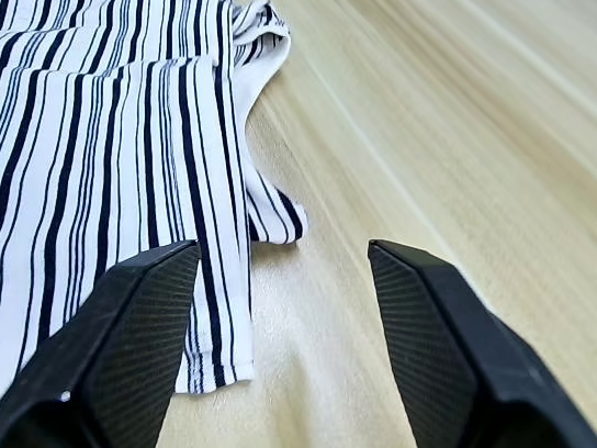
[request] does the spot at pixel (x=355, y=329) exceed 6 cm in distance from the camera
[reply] Yep
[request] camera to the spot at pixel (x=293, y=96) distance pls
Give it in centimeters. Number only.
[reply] 22.3
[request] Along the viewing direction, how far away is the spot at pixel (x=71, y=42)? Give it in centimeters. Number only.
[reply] 20.5
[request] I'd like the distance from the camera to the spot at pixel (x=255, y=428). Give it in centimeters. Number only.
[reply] 12.1
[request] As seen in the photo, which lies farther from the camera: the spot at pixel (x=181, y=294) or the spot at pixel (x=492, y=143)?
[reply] spot at pixel (x=492, y=143)
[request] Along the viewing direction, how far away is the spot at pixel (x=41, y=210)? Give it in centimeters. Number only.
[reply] 14.8
